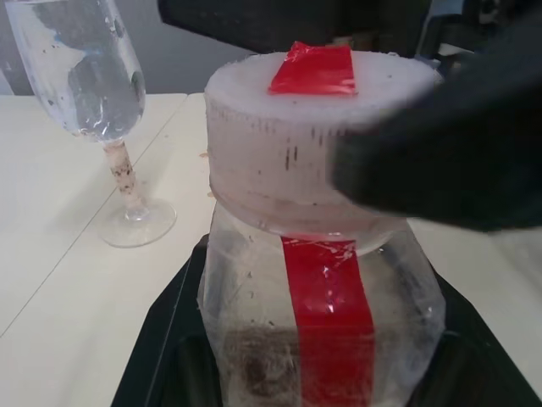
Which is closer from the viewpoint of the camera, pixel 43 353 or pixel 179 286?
pixel 179 286

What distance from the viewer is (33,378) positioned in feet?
0.679

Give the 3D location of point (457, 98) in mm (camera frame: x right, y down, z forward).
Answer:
(25, -14, 45)

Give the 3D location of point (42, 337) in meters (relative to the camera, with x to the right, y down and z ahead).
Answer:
(-0.159, 0.092, 0.229)

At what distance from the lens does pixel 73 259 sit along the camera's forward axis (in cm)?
28.9

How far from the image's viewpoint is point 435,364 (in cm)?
6.1

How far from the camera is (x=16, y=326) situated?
0.780 ft

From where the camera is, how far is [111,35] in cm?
21.7

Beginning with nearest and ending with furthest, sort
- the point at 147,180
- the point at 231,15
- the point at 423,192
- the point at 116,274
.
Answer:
the point at 423,192
the point at 231,15
the point at 116,274
the point at 147,180

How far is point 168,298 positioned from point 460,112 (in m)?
0.059

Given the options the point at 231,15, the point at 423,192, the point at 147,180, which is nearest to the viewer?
the point at 423,192

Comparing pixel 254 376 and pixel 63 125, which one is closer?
pixel 254 376

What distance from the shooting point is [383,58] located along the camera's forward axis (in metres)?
0.069

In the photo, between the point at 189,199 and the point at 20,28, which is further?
the point at 189,199

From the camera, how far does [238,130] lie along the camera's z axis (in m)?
0.055

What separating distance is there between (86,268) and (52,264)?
34 millimetres

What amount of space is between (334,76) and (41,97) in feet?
0.766

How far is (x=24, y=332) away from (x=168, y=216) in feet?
0.466

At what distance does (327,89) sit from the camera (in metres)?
0.061

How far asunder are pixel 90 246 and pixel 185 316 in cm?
28.2

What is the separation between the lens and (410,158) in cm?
4.9

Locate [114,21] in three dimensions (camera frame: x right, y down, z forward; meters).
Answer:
(-0.103, -0.120, 0.216)

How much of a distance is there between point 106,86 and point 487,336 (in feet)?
0.820
